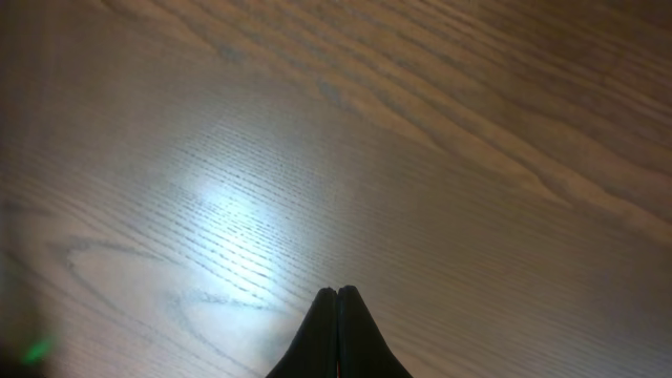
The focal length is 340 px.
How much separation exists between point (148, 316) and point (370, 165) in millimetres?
249

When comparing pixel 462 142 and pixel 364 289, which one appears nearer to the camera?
pixel 462 142

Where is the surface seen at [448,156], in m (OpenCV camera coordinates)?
(0.086, -0.023, 0.252)

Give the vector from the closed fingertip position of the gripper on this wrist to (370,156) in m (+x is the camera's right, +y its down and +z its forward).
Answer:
(0.028, -0.058, 0.164)

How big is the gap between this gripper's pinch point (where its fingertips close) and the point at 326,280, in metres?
0.20

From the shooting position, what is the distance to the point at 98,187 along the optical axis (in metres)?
0.29

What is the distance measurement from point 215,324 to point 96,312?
0.391ft

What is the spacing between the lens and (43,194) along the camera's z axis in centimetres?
29.5

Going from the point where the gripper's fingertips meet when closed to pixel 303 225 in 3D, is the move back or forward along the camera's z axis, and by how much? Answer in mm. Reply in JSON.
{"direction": "forward", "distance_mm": 182}

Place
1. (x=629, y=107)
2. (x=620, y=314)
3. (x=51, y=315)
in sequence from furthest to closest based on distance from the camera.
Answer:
(x=51, y=315) → (x=620, y=314) → (x=629, y=107)

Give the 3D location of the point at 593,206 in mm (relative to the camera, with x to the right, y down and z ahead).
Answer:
(194, 14, 251)

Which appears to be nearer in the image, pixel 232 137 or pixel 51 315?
pixel 232 137

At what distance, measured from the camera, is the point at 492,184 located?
0.834ft

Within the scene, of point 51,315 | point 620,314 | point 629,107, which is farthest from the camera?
point 51,315

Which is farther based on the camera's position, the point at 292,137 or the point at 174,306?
the point at 174,306

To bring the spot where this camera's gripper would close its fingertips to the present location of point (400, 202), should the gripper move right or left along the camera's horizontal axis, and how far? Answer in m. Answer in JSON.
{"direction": "right", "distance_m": 0.053}

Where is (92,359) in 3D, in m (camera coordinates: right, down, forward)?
(-0.239, 0.171, 0.335)

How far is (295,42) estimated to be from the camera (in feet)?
0.80

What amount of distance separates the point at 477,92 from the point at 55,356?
46.0 cm

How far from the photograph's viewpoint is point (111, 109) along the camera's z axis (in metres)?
0.27

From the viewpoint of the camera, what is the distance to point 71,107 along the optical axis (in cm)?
27.3

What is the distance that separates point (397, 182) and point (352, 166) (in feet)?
0.12

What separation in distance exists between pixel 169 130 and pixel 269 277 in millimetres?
146

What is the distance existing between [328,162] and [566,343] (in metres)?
0.25

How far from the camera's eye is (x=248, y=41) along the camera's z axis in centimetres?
24.7

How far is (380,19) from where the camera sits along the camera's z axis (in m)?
0.23

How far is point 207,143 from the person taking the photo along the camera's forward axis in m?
0.27
